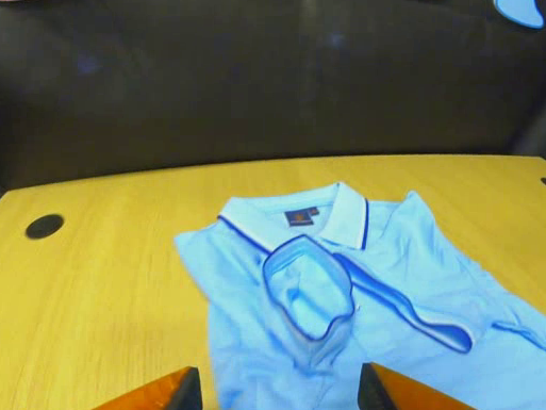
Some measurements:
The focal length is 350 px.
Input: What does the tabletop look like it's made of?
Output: It looks like wood or a wood-grain laminate.
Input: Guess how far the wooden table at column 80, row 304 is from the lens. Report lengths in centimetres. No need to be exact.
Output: 23 cm.
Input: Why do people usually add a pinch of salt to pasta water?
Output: It seasons the pasta as it cooks.
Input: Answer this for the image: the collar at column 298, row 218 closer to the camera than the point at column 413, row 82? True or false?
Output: True.
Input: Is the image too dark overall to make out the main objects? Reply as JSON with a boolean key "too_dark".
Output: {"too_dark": false}
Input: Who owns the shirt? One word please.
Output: Unknown
